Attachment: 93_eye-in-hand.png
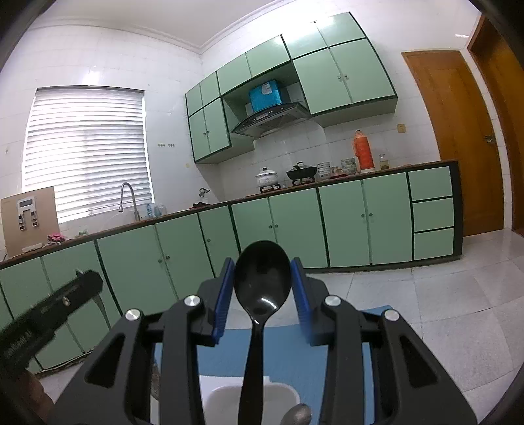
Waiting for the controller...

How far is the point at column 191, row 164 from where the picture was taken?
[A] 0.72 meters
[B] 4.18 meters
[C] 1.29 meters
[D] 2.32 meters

[D]

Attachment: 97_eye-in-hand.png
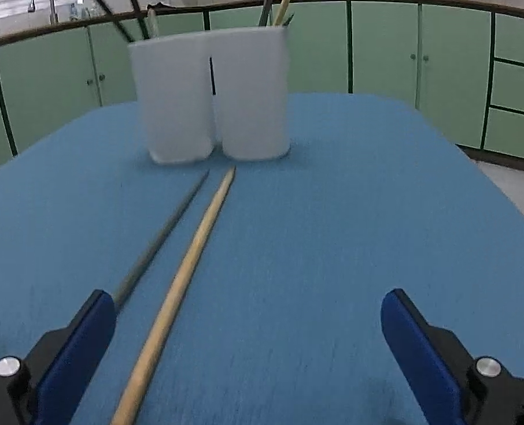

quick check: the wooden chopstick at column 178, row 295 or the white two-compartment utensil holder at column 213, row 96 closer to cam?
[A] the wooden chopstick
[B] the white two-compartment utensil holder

[A]

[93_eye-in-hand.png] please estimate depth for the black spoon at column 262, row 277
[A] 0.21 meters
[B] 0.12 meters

[B]

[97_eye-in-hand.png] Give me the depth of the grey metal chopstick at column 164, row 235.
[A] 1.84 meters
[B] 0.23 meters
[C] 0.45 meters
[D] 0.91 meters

[B]

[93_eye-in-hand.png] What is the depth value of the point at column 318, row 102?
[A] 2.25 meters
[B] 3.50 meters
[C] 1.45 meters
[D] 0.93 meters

[C]

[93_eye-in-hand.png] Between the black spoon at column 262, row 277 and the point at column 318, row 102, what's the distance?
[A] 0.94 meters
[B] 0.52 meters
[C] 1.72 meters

[C]

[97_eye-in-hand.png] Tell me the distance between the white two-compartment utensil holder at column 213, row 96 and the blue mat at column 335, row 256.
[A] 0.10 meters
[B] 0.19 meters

[B]

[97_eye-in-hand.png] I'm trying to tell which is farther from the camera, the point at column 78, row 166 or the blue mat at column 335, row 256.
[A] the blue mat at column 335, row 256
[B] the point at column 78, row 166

[B]

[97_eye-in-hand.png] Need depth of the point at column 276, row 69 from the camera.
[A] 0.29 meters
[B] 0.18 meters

[A]

